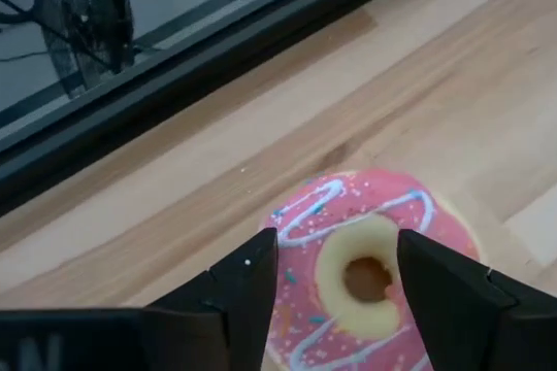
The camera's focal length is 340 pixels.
(1) how far from the pink-iced donut are the gripper tips right now
Round it.
Solution: 3 cm
